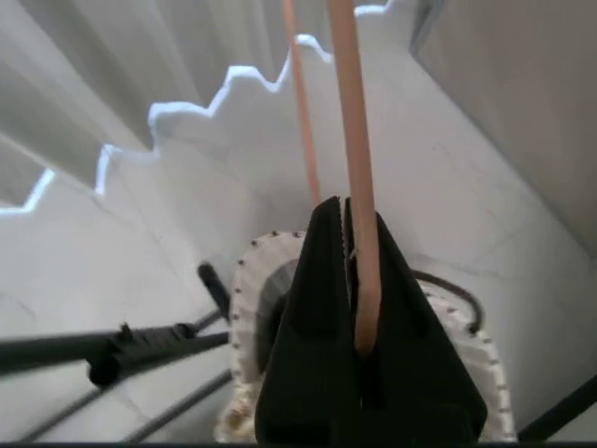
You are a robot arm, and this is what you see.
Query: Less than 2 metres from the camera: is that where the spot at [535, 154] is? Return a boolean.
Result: true
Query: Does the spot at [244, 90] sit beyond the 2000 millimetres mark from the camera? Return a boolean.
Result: false
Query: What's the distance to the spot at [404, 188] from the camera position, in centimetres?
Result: Close to 112.8 centimetres.
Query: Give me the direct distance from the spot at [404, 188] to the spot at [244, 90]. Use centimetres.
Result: About 54.2 centimetres, straight-line.
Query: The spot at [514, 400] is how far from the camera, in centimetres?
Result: 101.1 centimetres from the camera.
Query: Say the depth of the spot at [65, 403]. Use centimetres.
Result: It's 99.6 centimetres away.
